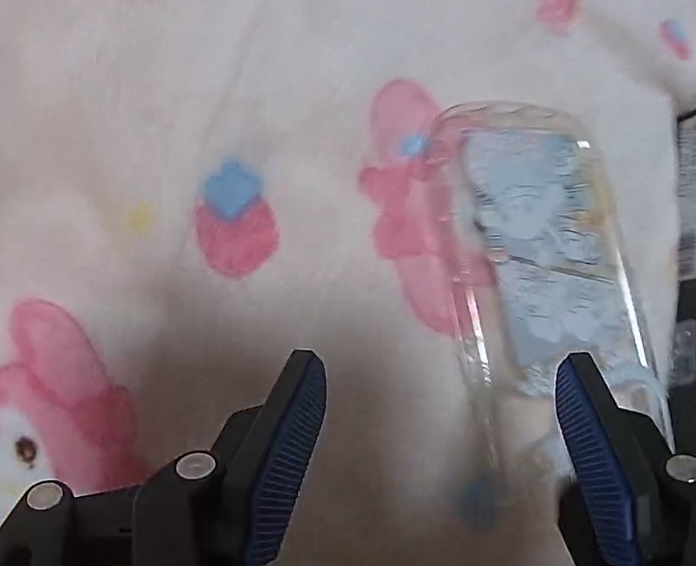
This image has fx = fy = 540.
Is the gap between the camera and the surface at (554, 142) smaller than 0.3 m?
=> yep
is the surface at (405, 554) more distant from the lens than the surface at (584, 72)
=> nope
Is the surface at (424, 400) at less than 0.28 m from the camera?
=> yep
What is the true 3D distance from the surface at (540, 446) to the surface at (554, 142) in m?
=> about 0.126 m
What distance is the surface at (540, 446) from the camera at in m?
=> about 0.188 m
